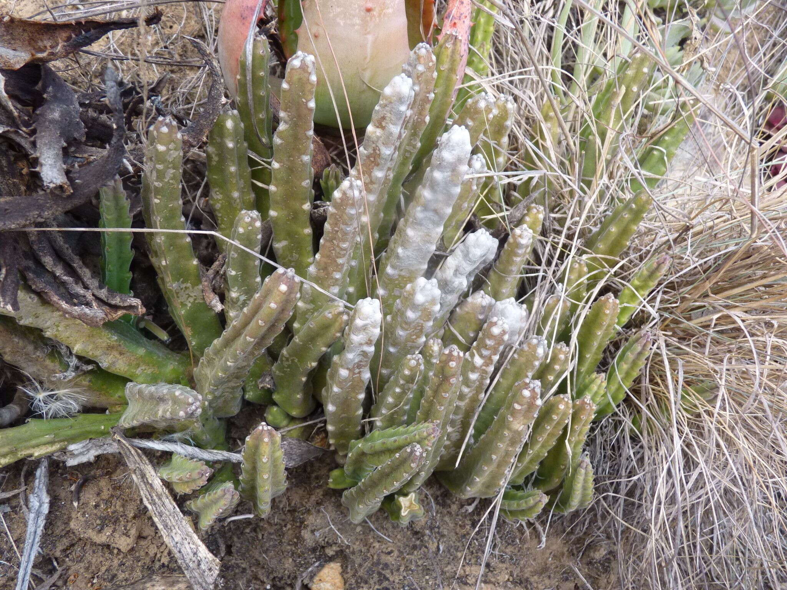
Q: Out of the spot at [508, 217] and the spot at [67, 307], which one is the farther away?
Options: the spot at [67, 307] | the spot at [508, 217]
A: the spot at [508, 217]
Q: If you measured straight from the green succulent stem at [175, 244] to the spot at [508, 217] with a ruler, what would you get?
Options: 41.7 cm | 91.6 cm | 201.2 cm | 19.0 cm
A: 19.0 cm
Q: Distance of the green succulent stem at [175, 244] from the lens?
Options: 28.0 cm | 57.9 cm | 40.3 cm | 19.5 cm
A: 40.3 cm
